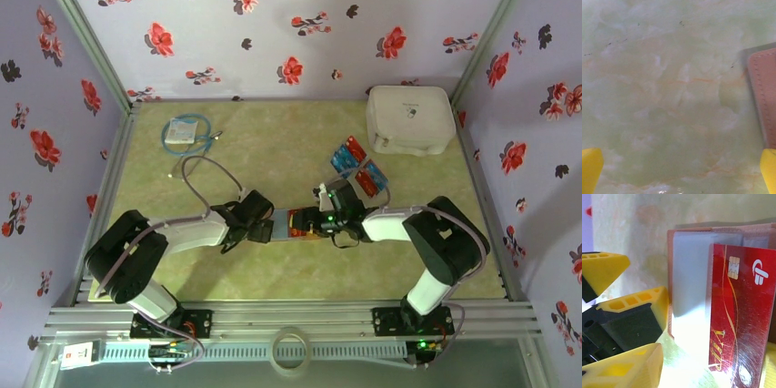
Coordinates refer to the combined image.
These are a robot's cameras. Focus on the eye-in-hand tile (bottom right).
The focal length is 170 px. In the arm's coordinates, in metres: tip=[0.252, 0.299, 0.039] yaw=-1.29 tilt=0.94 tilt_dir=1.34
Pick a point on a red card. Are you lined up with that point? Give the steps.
Red card: pixel (744, 313)
Going straight down, the gripper lands at: (719, 345)
Offset right in the picture ≈ 0.020 m
Offset up in the picture ≈ 0.022 m
Picture right, in the arm's axes = (cos(yaw), sin(yaw)) = (cos(-1.29), sin(-1.29)) = (0.277, -0.961)
Picture up, in the arm's axes = (-sin(yaw), cos(yaw)) = (0.961, 0.277)
Move = offset right * picture right + offset up * picture up = 0.020 * (0.277, -0.961) + 0.022 * (0.961, 0.277) = (0.027, -0.013) m
Target = tip + move = (0.252, 0.299) + (0.027, -0.013) = (0.279, 0.286) m
Length of the move = sqrt(0.027^2 + (-0.013)^2) = 0.030 m
Lined up (within 0.02 m)? 0.030 >= 0.02, so no
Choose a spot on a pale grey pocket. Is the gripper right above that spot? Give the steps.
Pale grey pocket: pixel (689, 277)
Going straight down, the gripper lands at: (719, 345)
Offset right in the picture ≈ -0.036 m
Offset up in the picture ≈ 0.040 m
Picture right, in the arm's axes = (cos(yaw), sin(yaw)) = (cos(-1.29), sin(-1.29)) = (0.277, -0.961)
Picture up, in the arm's axes = (-sin(yaw), cos(yaw)) = (0.961, 0.277)
Move = offset right * picture right + offset up * picture up = -0.036 * (0.277, -0.961) + 0.040 * (0.961, 0.277) = (0.028, 0.046) m
Target = tip + move = (0.252, 0.299) + (0.028, 0.046) = (0.280, 0.345) m
Length of the move = sqrt(0.028^2 + 0.046^2) = 0.054 m
Lined up (within 0.02 m)? 0.054 >= 0.02, so no
